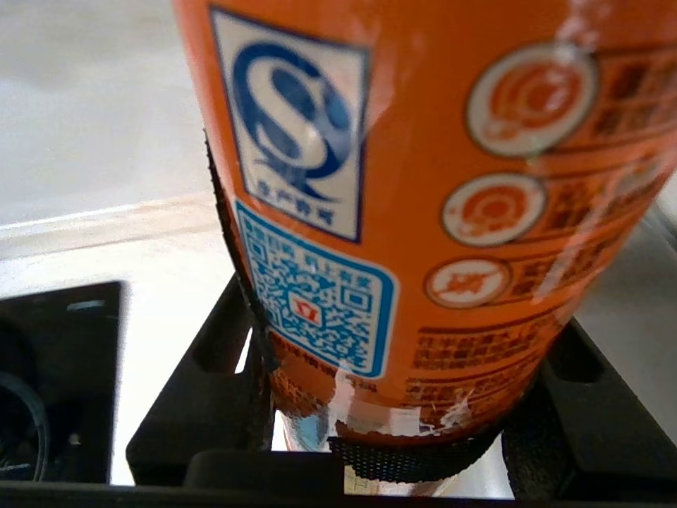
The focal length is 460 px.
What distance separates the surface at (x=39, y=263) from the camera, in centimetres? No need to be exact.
53 cm

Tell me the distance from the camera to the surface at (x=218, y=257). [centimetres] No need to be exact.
53 cm

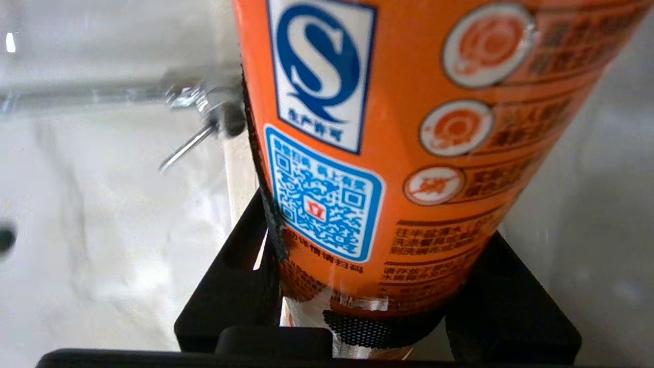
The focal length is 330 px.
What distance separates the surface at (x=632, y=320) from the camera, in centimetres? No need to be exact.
30 cm

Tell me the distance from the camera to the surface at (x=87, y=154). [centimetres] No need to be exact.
44 cm

